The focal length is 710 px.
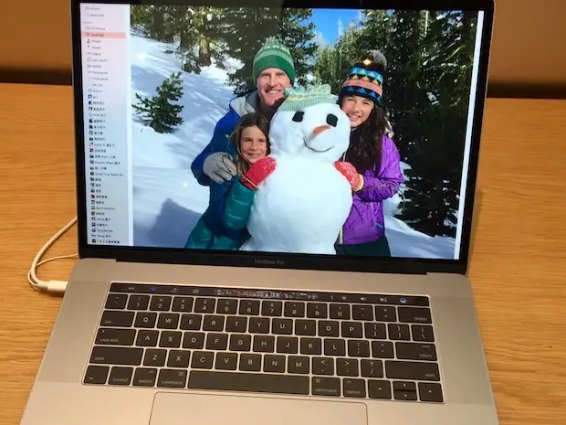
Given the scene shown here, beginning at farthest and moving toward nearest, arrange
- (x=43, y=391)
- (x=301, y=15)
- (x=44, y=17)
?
(x=44, y=17)
(x=301, y=15)
(x=43, y=391)

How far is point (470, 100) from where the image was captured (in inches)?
26.0

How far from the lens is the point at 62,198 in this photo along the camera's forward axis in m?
0.80

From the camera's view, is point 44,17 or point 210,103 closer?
point 210,103

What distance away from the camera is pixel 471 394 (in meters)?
0.57

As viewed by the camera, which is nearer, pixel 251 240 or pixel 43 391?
pixel 43 391

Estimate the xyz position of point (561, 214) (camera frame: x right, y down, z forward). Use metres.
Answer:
(0.31, 0.00, 0.81)

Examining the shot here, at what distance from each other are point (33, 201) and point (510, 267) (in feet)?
1.71

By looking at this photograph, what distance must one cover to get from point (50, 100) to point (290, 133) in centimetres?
46

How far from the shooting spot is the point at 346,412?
0.55 metres

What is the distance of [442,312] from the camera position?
65 cm

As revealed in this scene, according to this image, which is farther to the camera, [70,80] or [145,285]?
[70,80]

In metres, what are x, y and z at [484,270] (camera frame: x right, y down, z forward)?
(0.20, 0.06, 0.73)

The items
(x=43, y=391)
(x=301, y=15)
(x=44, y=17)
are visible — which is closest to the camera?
(x=43, y=391)

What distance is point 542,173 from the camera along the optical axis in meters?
0.88

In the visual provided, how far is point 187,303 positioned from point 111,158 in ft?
0.52

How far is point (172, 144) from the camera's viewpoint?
2.21 feet

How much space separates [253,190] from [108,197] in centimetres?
14

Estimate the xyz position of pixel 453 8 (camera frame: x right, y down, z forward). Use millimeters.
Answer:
(150, -179, 647)

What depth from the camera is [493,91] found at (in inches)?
40.1

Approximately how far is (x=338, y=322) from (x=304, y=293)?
0.15ft

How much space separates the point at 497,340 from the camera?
0.65m

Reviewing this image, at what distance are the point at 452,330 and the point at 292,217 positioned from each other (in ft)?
0.58
